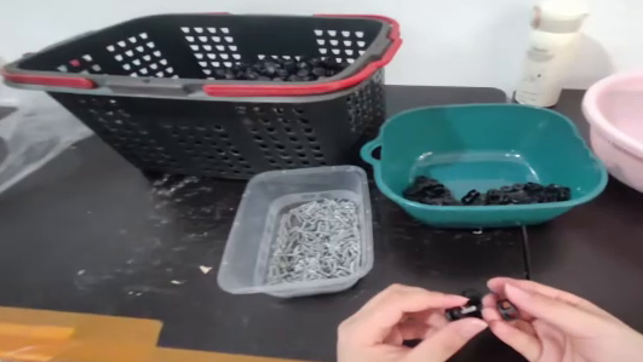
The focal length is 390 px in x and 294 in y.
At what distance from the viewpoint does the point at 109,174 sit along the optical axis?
571mm

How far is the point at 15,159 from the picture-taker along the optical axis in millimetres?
573

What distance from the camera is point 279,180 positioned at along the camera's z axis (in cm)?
42.7

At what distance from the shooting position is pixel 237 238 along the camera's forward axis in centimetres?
35.8

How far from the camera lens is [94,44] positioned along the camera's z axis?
1.714ft

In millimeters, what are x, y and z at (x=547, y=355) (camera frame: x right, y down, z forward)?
(146, 152, 223)

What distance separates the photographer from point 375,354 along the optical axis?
0.734 feet

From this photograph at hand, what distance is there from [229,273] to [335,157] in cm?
18.3

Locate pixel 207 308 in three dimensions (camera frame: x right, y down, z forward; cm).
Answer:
(-9.4, 14.7, 37.3)

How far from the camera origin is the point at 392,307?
22.6 centimetres

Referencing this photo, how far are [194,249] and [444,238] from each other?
25.1cm

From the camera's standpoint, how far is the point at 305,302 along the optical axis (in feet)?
1.183

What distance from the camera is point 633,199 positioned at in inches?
14.73

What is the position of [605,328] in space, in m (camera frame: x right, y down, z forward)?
(0.163, 0.115, 0.189)
